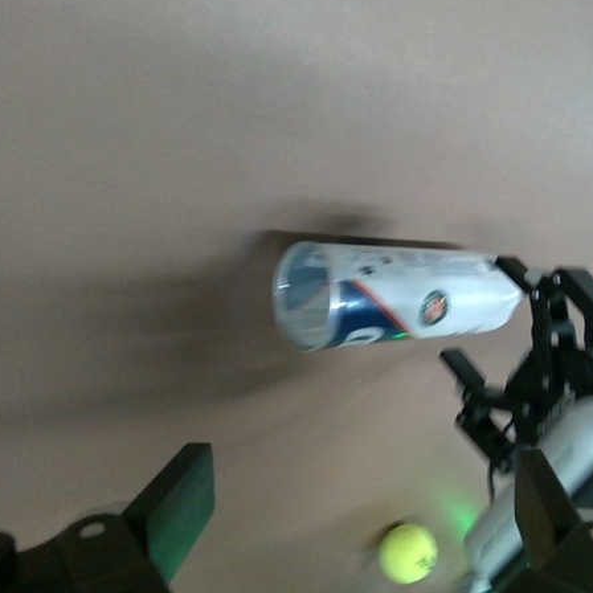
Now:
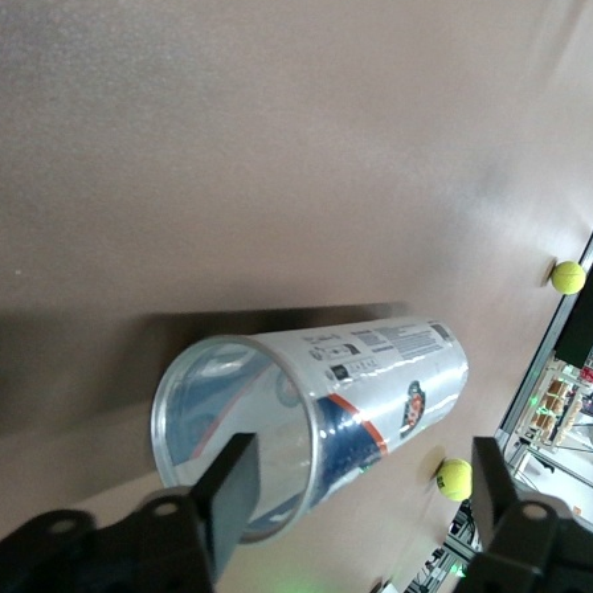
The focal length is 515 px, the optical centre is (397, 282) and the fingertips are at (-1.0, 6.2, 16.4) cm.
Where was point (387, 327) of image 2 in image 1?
[434, 253]
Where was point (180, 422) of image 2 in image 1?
[291, 288]
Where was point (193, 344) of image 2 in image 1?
[293, 244]
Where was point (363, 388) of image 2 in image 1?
[383, 283]
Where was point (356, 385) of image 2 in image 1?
[377, 280]
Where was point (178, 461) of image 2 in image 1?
[286, 308]
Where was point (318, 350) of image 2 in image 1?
[358, 256]
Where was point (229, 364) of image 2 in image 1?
[321, 260]
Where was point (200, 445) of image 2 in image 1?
[301, 304]
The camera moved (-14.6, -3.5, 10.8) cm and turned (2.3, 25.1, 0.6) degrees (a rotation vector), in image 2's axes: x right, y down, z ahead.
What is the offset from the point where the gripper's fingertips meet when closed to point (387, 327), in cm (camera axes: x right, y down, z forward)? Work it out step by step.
Same point in image 1: (434, 253)
Lens distortion: small
Without the rotation = (434, 253) rotated by (-2.3, -25.1, -0.6) degrees = (199, 274)
Disparity in x = 199 - 387 = -188 px
Pixels from centre = 199 - 397 = -198 px
Depth = (focal length * move right - pixels from centre * move ahead) / disparity = (515 * (-14.6) - (-198) * 10.8) / (-188) = (-7519 - (-2138.4)) / (-188) = -5380.6 / (-188) = 28.6 cm
Right of the camera = (x - centre x) * depth / focal length = (387 - 397) * 28.6 / 515 = -0.6 cm
Down from the camera = (y - centre y) * depth / focal length = (327 - 282) * 28.6 / 515 = 2.5 cm
Offset = (right, down, depth) - fingertips = (-0.6, 2.5, 28.6) - (-1.0, 6.2, 16.4) = (0.4, -3.7, 12.2) cm
Between the fingers? no
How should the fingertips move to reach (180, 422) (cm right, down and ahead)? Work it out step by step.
Same point in image 1: (291, 288)
Lens distortion: small
Without the rotation = (291, 288) rotated by (-2.3, -25.1, -0.6) degrees = (12, 315)
Disparity in x = 12 - 180 = -168 px
Pixels from centre = 12 - 397 = -385 px
Depth = (focal length * move right - pixels from centre * move ahead) / disparity = (515 * (-14.6) - (-385) * 10.8) / (-168) = (-7519 - (-4158)) / (-168) = -3361 / (-168) = 20.0 cm
Right of the camera = (x - centre x) * depth / focal length = (180 - 397) * 20.0 / 515 = -8.4 cm
Down from the camera = (y - centre y) * depth / focal length = (422 - 282) * 20.0 / 515 = 5.4 cm
Offset = (right, down, depth) - fingertips = (-8.4, 5.4, 20.0) - (-1.0, 6.2, 16.4) = (-7.4, -0.8, 3.6) cm
Between the fingers? no
